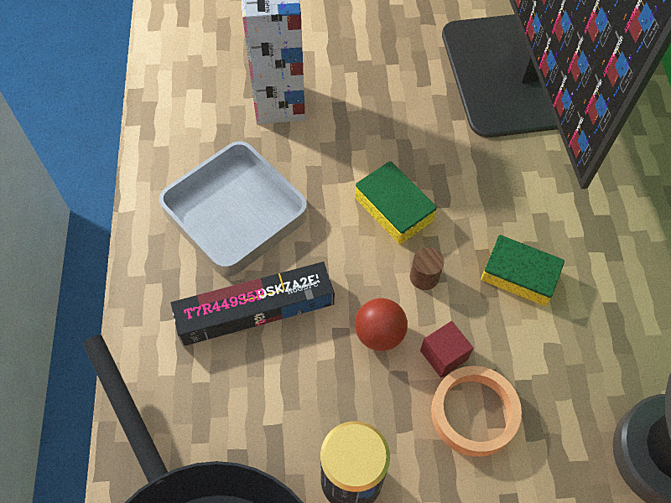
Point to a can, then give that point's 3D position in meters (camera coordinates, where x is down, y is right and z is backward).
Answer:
(353,463), at (0.198, 0.017, -0.681)

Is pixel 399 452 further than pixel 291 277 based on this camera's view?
No

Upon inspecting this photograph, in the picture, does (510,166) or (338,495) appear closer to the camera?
(338,495)

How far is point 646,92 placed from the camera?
41.69 inches

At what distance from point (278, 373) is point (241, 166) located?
29.7cm

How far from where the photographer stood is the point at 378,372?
851 mm

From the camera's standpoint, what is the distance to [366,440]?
691 mm

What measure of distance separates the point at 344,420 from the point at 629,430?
310 mm

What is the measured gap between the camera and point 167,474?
74.9 cm

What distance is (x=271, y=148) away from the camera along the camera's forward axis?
3.290 ft

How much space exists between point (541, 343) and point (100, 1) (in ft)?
5.741

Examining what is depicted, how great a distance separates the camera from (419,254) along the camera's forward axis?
878 mm

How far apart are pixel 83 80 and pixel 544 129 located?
4.538 ft

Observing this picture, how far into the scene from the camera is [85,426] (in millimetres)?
1513

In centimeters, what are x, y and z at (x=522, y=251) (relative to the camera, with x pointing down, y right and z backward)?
(0.1, 23.1, -89.6)

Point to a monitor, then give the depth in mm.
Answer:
(571, 65), 858 mm

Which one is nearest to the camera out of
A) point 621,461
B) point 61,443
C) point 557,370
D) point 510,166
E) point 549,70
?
point 621,461

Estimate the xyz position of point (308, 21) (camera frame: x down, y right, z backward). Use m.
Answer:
(-0.354, -0.042, -1.119)

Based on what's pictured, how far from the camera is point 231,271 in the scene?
0.898m
